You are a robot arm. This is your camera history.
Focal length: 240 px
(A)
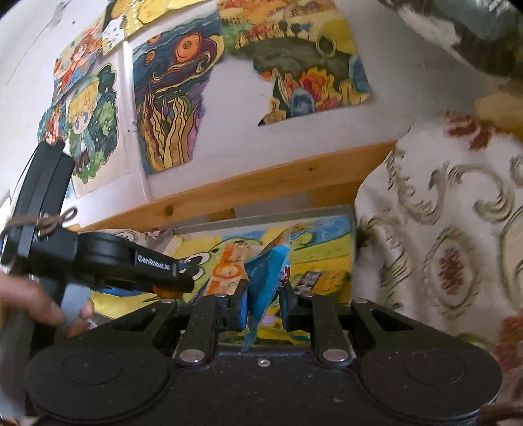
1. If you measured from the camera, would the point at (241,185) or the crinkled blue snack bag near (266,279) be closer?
crinkled blue snack bag near (266,279)
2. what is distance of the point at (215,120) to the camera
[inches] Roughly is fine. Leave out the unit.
19
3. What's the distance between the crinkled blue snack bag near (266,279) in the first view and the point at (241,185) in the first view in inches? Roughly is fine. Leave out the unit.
13
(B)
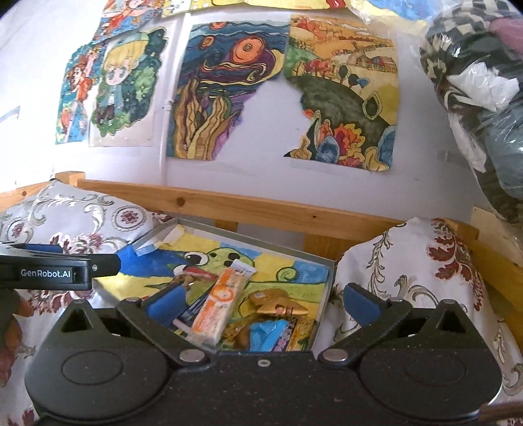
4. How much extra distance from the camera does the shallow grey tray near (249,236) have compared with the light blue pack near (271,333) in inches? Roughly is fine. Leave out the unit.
8
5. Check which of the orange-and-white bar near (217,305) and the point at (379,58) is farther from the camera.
point at (379,58)
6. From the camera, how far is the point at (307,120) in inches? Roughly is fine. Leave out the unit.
19
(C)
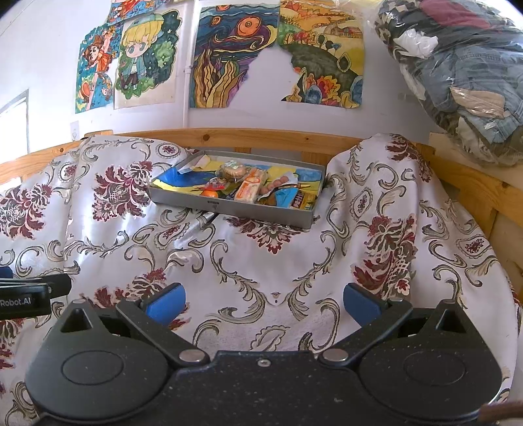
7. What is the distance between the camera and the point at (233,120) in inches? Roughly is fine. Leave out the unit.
27
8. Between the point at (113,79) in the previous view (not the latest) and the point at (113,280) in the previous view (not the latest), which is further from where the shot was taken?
point at (113,79) in the previous view (not the latest)
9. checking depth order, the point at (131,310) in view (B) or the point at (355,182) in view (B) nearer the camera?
point at (131,310) in view (B)
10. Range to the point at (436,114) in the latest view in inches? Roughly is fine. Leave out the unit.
16
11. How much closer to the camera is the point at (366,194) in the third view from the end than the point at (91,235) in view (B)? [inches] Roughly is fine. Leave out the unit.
3
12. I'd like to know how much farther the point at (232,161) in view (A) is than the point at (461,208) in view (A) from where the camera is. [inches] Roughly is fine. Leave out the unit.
13
